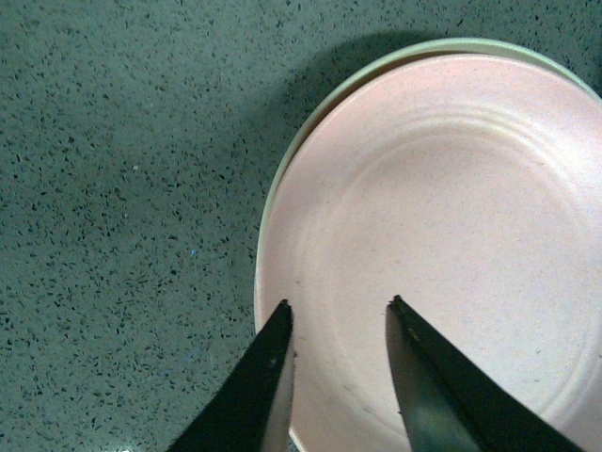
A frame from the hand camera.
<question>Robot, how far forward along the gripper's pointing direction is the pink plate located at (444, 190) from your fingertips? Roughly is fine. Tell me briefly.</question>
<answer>It's 108 mm.</answer>
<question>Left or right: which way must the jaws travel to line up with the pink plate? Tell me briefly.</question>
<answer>Right.</answer>
